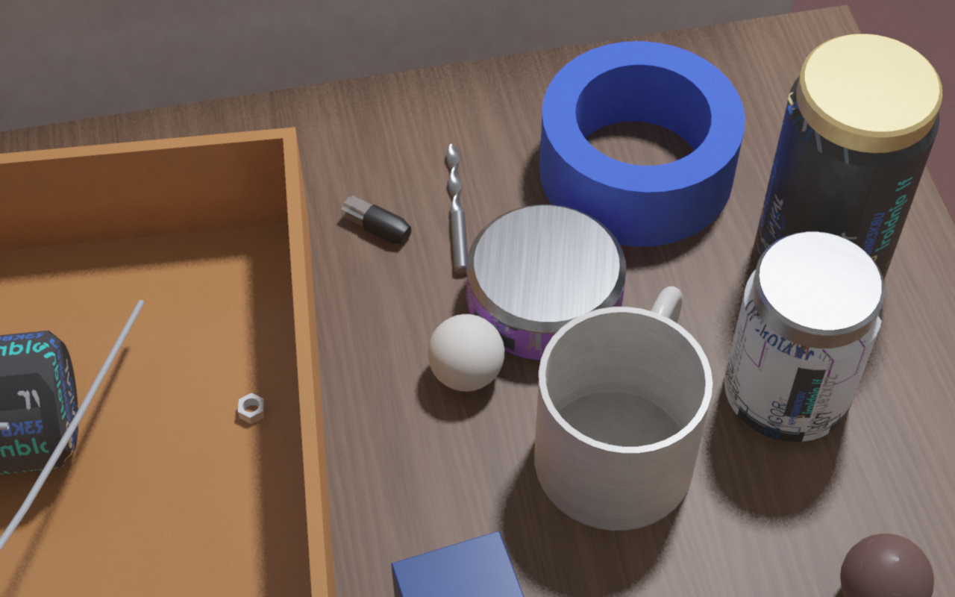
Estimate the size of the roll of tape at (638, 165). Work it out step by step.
True span ≈ 12.1 cm
Endpoints: (630, 245), (651, 43)
Apparent span = √((651 - 630)² + (245 - 43)²) = 203 px
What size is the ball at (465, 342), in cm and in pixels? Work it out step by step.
True span ≈ 3.9 cm
Endpoints: (465, 314), (465, 390)
Apparent span = 390 - 314 = 76 px
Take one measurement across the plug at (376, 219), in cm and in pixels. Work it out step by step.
True span ≈ 4.3 cm
Endpoints: (344, 203), (409, 236)
Apparent span = √((409 - 344)² + (236 - 203)²) = 73 px
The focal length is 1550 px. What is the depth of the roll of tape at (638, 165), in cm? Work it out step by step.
Distance from the camera = focal length · true span / apparent span = 1550 · 12.1 / 203 = 92.4 cm
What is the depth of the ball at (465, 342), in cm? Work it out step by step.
Distance from the camera = focal length · true span / apparent span = 1550 · 3.9 / 76 = 79.5 cm
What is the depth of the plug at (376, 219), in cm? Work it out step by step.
Distance from the camera = focal length · true span / apparent span = 1550 · 4.3 / 73 = 91.3 cm
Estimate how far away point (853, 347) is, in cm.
73.1
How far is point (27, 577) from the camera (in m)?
0.749
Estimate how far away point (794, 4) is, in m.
2.321
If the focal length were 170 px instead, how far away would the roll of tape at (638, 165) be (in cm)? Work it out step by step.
Distance from the camera = focal length · true span / apparent span = 170 · 12.1 / 203 = 10.1 cm
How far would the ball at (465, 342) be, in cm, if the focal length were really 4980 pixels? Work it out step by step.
Distance from the camera = focal length · true span / apparent span = 4980 · 3.9 / 76 = 255.6 cm
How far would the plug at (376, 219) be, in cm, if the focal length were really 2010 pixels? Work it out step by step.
Distance from the camera = focal length · true span / apparent span = 2010 · 4.3 / 73 = 118.4 cm
